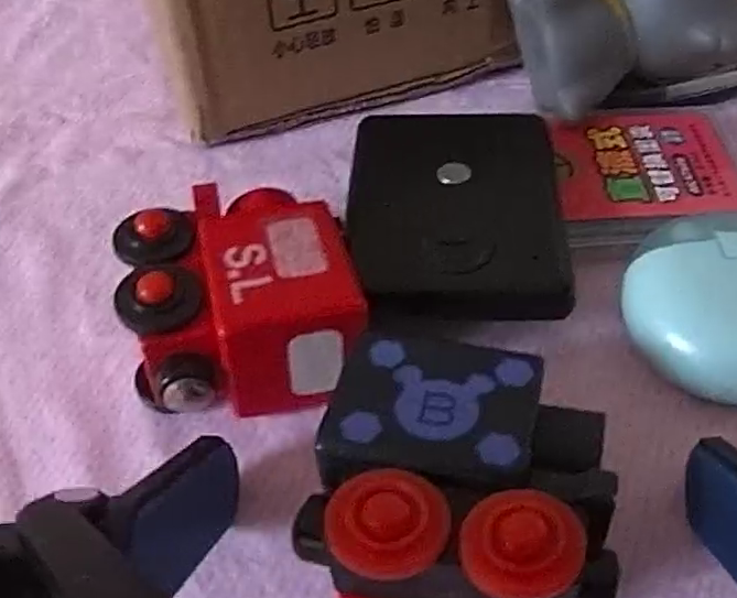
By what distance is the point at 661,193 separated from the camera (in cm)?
19.9

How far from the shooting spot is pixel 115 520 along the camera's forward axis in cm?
11.0

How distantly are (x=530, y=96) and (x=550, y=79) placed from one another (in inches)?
1.39

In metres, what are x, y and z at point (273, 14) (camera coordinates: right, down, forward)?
(-0.027, -0.078, 0.217)

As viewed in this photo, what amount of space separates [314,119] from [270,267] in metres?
0.094

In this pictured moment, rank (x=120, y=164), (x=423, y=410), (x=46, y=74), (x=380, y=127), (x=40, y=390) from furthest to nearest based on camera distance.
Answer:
(x=46, y=74) > (x=120, y=164) > (x=380, y=127) > (x=40, y=390) > (x=423, y=410)

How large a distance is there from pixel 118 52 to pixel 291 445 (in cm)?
19.2

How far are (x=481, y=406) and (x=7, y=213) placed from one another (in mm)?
163

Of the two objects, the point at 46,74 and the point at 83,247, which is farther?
the point at 46,74

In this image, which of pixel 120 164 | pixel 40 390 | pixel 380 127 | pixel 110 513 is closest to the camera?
pixel 110 513

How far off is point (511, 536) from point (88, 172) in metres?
0.179

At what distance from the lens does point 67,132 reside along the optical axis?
0.841 ft

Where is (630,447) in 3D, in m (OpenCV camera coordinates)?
(0.053, 0.031, 0.159)

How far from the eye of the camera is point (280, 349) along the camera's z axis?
159 mm

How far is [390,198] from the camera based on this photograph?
18.9 centimetres

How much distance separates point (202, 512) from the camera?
5.24 inches

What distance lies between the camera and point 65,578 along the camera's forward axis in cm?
8.0

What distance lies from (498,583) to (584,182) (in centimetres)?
12.1

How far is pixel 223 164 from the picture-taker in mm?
237

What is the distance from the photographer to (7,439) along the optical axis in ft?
0.565

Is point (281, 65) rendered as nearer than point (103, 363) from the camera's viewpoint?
No

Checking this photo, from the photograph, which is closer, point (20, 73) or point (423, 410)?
point (423, 410)

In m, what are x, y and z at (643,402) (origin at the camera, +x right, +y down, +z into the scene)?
(0.058, 0.023, 0.167)
